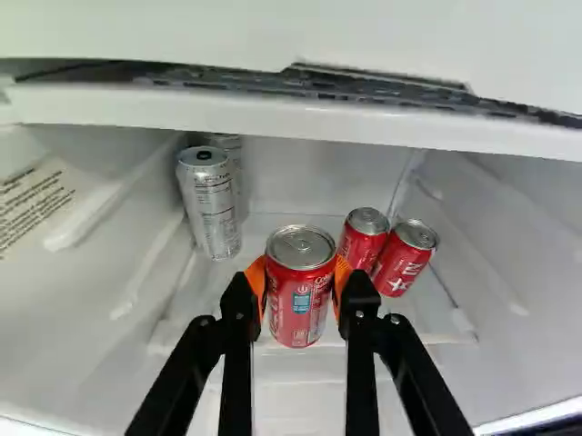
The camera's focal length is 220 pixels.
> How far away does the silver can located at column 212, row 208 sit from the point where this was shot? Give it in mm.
266
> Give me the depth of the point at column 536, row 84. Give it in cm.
9.3
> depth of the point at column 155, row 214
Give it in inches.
9.3
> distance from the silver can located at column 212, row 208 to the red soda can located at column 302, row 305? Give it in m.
0.181
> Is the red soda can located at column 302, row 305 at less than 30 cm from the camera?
Yes
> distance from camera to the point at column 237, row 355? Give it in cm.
10.4
